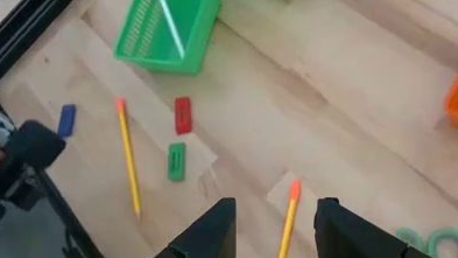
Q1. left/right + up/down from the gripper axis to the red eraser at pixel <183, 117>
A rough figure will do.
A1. left 4 in / down 3 in

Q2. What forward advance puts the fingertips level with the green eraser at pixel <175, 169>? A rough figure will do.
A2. approximately 14 in

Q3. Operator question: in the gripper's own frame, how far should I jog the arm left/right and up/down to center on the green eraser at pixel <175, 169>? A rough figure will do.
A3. left 4 in / down 5 in

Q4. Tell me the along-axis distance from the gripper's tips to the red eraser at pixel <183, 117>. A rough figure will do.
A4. approximately 15 in

